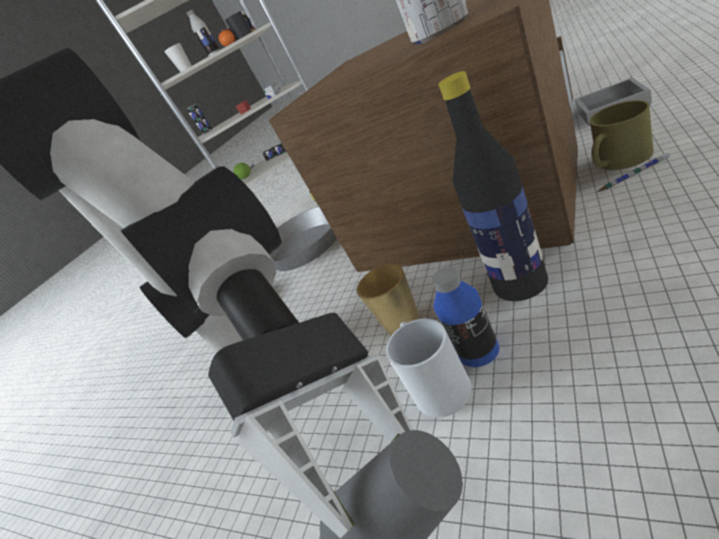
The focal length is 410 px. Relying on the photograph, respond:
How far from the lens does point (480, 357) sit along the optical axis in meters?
0.497

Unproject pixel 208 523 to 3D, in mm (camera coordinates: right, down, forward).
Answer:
(-187, 316, 506)

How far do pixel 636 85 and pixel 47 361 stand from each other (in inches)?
67.99

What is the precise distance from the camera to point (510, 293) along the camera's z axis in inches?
21.98

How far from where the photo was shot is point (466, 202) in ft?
1.635

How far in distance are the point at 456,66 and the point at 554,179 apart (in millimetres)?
197

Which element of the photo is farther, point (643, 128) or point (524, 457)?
point (643, 128)

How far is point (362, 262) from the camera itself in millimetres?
798

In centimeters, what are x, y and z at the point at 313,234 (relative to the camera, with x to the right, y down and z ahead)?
(-12.2, -9.1, 107.1)

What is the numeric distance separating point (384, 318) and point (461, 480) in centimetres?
33.2

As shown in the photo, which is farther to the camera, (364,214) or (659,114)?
(659,114)

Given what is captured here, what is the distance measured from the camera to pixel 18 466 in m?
0.829

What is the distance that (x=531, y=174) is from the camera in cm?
55.6

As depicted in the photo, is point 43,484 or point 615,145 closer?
point 615,145

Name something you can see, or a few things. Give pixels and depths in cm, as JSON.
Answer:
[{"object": "bottle", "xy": [464, 319], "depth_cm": 46.4}, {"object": "cup", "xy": [401, 490], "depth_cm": 22.7}, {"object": "mug", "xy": [433, 376], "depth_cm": 43.8}]

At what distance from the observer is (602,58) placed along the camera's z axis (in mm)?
1131

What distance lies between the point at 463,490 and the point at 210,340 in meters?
0.413

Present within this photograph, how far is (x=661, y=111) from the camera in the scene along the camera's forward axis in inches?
30.58
